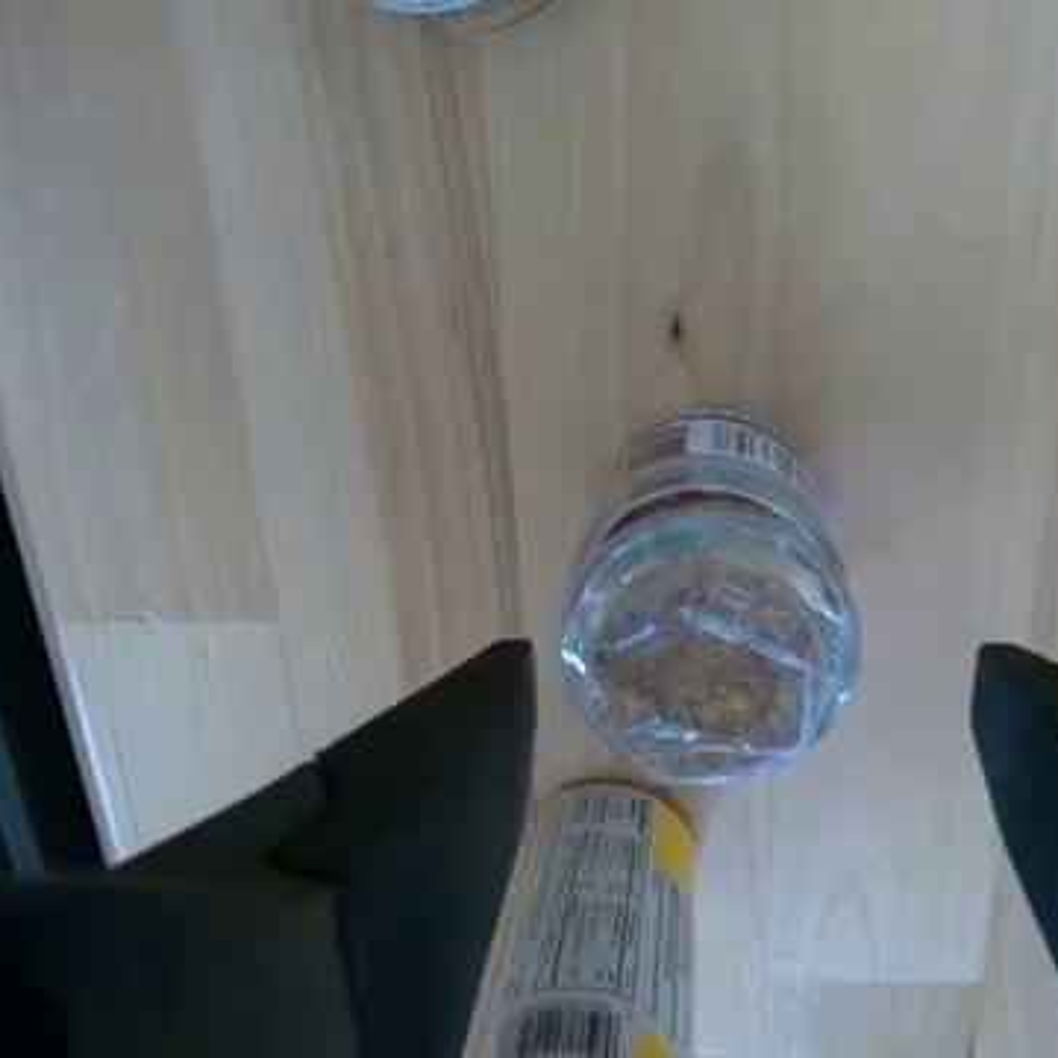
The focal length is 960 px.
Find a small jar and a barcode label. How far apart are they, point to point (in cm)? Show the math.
Small jar: pixel (709, 621), depth ≈ 11.6 cm
Barcode label: pixel (715, 439), depth ≈ 15.4 cm
Difference across the image ≈ 2.5 cm
Depth difference = 15.4 - 11.6 = 3.8 cm
Distance = sqrt(difference across the image^2 + depth difference^2) = sqrt(2.5^2 + 3.8^2) = 4.5 cm
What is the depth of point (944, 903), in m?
0.199
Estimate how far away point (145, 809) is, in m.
0.199
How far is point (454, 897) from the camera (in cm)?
7.6
